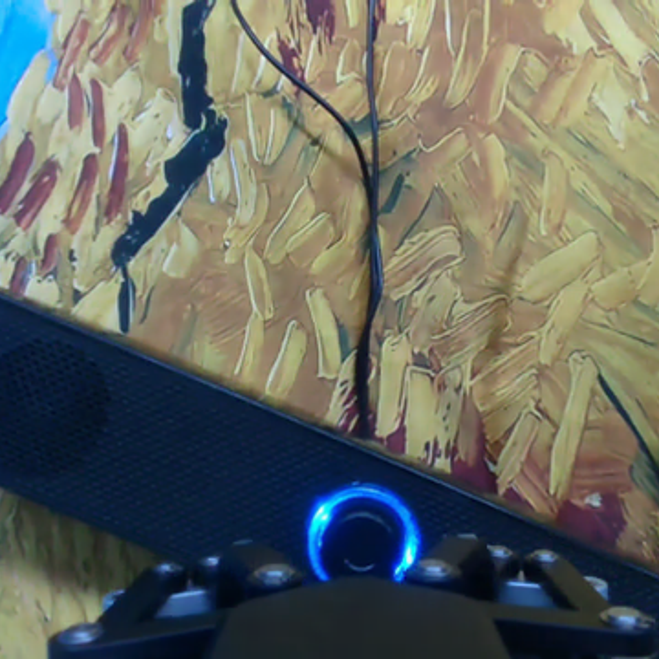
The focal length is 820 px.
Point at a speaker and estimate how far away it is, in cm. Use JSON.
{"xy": [72, 420], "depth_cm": 26.4}
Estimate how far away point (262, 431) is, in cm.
26.8
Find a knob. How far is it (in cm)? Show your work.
Position in the image: (365, 533)
Edges: (308, 532), (418, 532)
Size in pixels = 418 - 308 = 110 px
Actual size ≈ 3.5 cm
Distance from the camera = focal length * actual size / size in pixels = 820 * 3.5 / 110 = 26.1 cm
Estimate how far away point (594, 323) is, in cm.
33.1
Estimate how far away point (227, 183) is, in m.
0.328
